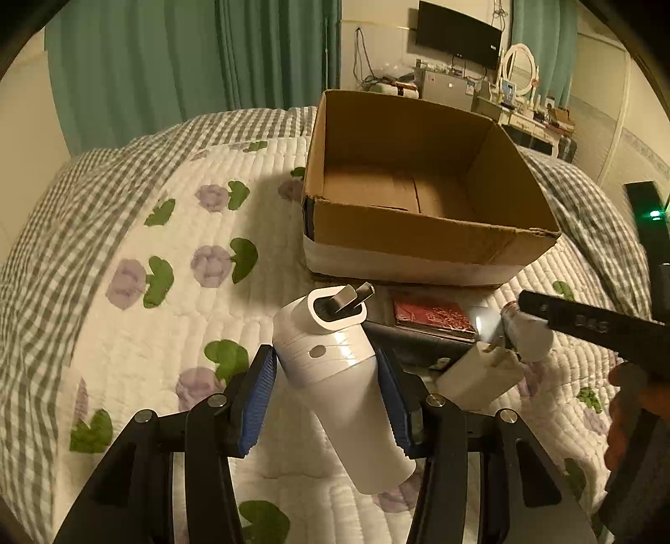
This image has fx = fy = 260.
<question>At which pixel can you see an open cardboard box, and how far away, in inches? Don't guess: give "missing" if it isn't shown.</question>
<answer>(423, 234), 6.5 in</answer>
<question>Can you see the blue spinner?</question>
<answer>no</answer>
<question>Give the pixel coordinates of a white bottle. Don't guess: give "missing" if it isn't shown.</question>
<answer>(335, 377)</answer>
<question>At which pixel can you see a quilt, and how far away, in inches? Don't guess: give "missing" if it isn't shown.</question>
<answer>(168, 314), 7.1 in</answer>
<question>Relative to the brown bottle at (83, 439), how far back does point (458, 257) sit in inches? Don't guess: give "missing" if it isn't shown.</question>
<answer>missing</answer>
